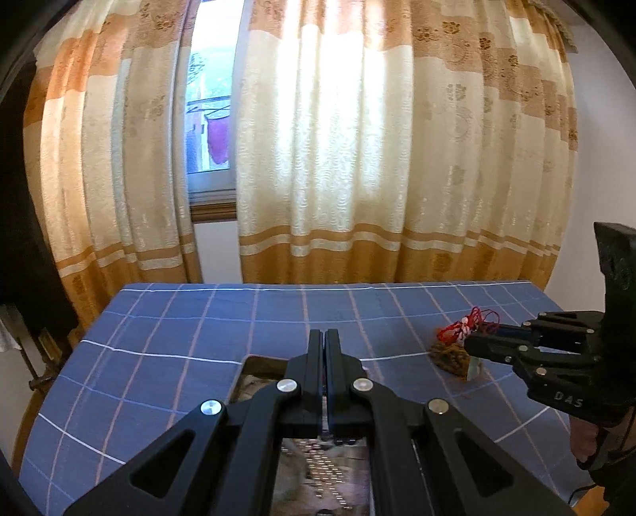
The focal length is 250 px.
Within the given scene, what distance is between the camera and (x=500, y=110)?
64.8 centimetres

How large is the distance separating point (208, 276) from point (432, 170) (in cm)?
92.4

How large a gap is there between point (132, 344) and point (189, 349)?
0.113 meters

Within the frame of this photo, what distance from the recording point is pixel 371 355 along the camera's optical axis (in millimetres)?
343

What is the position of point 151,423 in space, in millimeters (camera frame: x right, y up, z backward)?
(-204, -181, -201)

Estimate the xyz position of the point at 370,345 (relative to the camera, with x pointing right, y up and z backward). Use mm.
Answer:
(78, -111, -363)

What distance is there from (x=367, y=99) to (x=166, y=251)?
0.786 m

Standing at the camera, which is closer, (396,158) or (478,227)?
(396,158)

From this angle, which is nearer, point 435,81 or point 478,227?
point 435,81

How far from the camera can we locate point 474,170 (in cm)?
71.6

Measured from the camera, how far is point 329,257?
81.4 centimetres

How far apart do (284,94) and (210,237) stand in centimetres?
55.0

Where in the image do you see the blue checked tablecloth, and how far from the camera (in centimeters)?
[179,341], 32.9 centimeters

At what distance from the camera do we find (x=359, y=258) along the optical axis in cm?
89.5

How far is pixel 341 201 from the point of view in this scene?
0.733 meters

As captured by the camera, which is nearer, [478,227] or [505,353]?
[505,353]

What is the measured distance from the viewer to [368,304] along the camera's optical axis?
1.493 ft

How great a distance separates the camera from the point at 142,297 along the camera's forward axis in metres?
0.419
